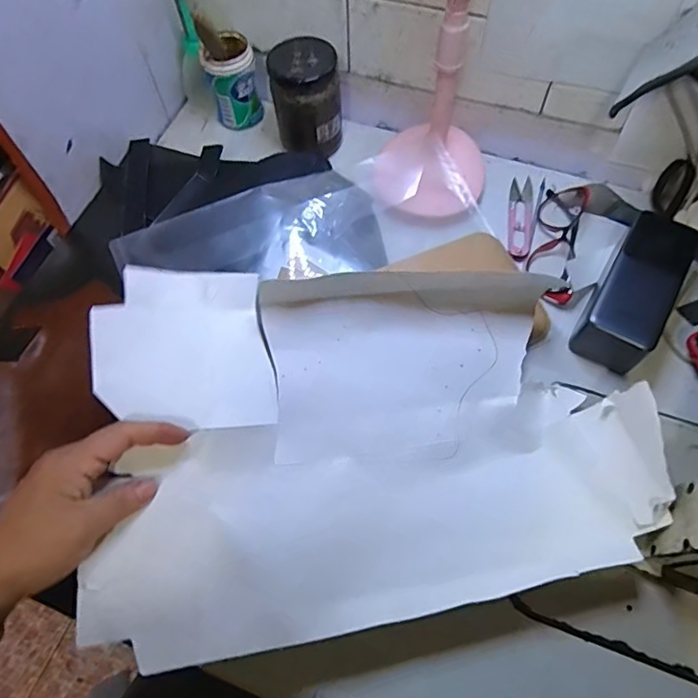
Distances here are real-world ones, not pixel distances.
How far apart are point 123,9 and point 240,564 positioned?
491mm

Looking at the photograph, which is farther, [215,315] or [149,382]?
[215,315]

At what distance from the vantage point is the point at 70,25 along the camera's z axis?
0.44 m

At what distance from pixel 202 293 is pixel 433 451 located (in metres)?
0.21

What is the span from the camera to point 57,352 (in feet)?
1.43

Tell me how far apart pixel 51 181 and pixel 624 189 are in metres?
0.55

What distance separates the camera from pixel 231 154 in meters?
0.55

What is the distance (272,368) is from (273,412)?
34 millimetres

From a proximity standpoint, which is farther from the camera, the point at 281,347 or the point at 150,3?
the point at 150,3

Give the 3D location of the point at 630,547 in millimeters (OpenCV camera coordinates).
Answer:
(187, 132, 347)

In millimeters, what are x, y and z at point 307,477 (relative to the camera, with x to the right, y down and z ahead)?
(-30, 92, 376)

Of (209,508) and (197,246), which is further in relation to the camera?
(197,246)

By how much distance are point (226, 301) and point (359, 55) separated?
0.31m

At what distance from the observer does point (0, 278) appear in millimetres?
486

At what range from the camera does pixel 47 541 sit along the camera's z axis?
287 mm

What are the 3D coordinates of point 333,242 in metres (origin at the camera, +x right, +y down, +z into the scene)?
(-0.013, -0.095, 0.464)

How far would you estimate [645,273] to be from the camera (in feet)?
1.37

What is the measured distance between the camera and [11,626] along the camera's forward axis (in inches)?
41.59

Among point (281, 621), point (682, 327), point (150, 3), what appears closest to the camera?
point (281, 621)

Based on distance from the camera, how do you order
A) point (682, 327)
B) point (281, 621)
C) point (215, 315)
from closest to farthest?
point (281, 621)
point (215, 315)
point (682, 327)

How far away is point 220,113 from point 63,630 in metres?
1.07

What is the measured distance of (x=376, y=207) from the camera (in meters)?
0.48

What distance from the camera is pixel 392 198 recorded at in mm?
488
